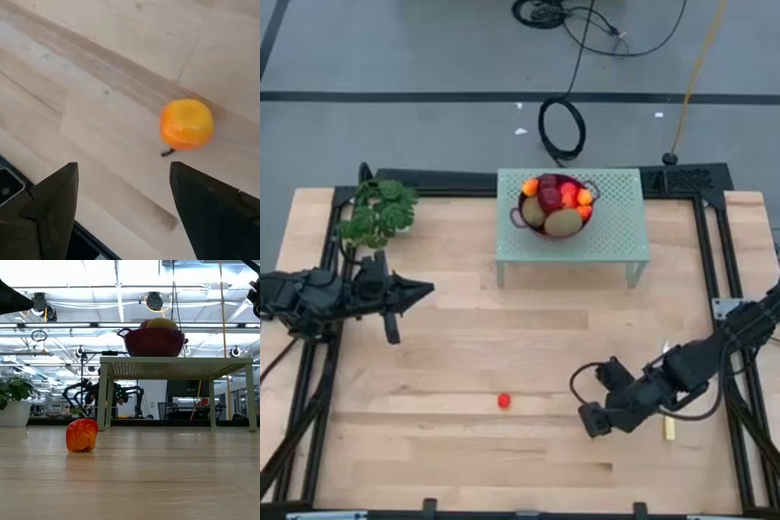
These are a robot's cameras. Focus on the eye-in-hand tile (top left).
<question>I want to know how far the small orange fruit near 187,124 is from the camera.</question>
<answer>5.1 in</answer>
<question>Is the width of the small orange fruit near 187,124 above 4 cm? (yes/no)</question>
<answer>no</answer>
